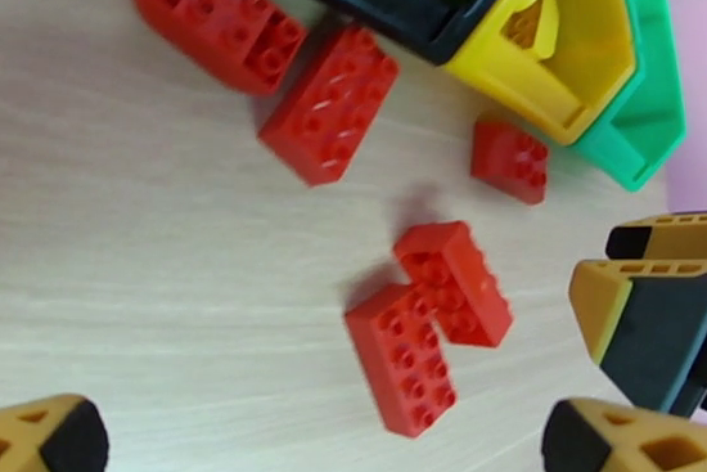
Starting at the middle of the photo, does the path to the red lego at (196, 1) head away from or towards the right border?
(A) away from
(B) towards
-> (A) away from
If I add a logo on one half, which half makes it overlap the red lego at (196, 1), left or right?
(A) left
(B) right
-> (A) left
